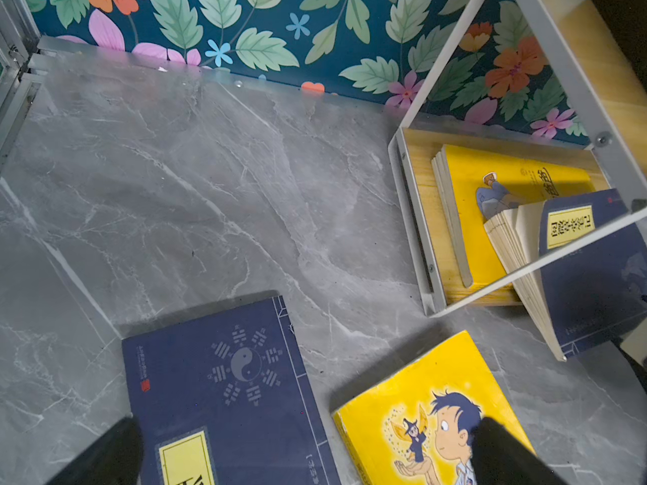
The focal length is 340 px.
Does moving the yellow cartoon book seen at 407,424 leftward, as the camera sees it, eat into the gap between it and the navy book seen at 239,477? yes
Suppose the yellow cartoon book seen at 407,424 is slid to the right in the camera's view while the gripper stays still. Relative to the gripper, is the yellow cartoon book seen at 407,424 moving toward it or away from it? away from it
